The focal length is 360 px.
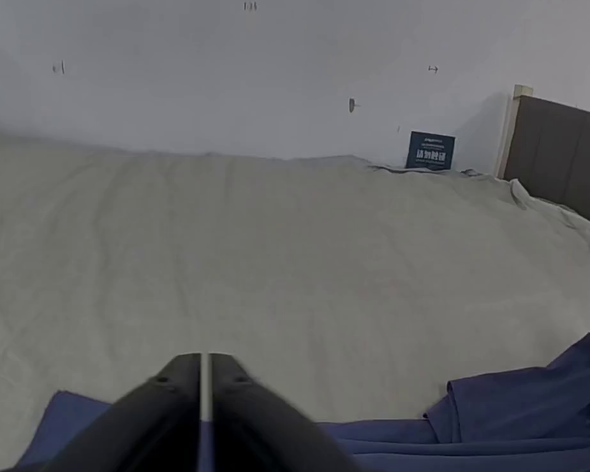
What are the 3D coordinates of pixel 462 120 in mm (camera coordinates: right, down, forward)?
(606, -379, 1164)

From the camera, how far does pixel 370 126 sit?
3.751ft

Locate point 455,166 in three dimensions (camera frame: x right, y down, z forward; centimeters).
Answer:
(58.9, -23.4, 123.5)

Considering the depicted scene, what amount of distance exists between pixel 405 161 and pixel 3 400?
1237 mm

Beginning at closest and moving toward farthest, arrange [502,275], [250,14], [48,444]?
1. [48,444]
2. [502,275]
3. [250,14]

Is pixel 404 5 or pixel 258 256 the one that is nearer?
pixel 258 256

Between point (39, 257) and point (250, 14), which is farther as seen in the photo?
point (250, 14)

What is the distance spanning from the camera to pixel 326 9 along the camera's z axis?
0.963 m

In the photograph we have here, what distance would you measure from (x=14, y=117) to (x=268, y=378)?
4.244 ft

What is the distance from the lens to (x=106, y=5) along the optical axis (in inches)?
33.99

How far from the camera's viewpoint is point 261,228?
0.611m

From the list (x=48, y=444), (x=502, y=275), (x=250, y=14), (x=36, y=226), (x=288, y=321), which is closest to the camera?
(x=48, y=444)

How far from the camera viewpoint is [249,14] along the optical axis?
0.945 metres

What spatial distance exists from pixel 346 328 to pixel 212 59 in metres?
0.914

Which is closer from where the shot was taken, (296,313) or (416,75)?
(296,313)

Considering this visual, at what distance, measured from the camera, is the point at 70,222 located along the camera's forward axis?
518 millimetres

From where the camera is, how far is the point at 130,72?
97.4 cm

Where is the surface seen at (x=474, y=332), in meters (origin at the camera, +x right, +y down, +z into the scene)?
(0.239, 0.127, 0.436)

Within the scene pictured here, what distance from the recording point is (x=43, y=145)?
0.909 metres

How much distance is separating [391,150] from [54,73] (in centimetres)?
118.1

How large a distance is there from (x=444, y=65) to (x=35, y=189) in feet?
4.075

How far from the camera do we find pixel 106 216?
558 mm

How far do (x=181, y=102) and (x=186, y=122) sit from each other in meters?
0.068
